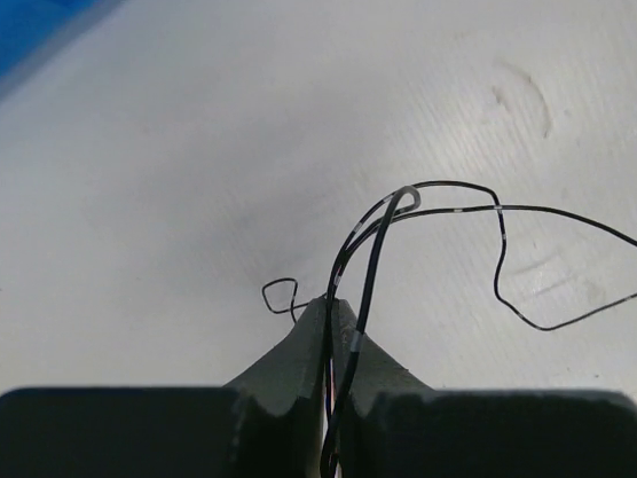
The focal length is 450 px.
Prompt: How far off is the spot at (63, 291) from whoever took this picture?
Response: ~0.268 meters

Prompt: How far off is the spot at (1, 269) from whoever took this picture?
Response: ~0.270 meters

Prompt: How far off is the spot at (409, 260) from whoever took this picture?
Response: ~0.241 meters

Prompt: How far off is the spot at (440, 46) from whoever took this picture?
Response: ~0.222 meters

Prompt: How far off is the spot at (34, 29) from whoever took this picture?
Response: ~0.209 meters

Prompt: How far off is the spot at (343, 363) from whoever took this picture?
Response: ~0.089 meters

